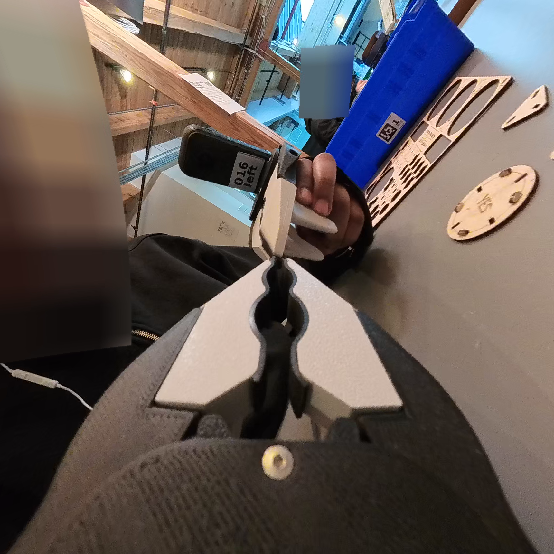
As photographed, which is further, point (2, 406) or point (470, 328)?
point (2, 406)

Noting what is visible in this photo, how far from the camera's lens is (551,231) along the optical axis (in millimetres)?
119

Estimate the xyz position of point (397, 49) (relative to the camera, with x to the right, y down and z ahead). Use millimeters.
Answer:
(176, -330, 385)

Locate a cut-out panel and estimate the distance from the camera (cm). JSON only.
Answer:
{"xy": [439, 135], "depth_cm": 30.5}

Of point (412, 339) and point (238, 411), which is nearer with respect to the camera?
point (238, 411)

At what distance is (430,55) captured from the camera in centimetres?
38.3

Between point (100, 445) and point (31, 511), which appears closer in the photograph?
point (100, 445)

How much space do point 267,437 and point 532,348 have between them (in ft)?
0.761

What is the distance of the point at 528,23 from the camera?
26.2 cm

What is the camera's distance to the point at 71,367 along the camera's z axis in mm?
270

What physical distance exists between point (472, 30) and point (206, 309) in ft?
2.131

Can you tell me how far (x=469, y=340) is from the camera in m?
0.126

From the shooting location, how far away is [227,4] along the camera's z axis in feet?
14.467

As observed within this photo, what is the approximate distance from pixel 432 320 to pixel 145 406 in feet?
0.514

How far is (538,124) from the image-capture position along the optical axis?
0.167 meters

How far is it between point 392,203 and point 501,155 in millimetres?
136

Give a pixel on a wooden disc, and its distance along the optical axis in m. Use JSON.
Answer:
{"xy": [492, 205], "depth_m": 0.160}

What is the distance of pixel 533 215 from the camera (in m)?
0.133

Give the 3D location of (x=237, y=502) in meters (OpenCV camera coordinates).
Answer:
(-0.007, 0.039, 0.044)
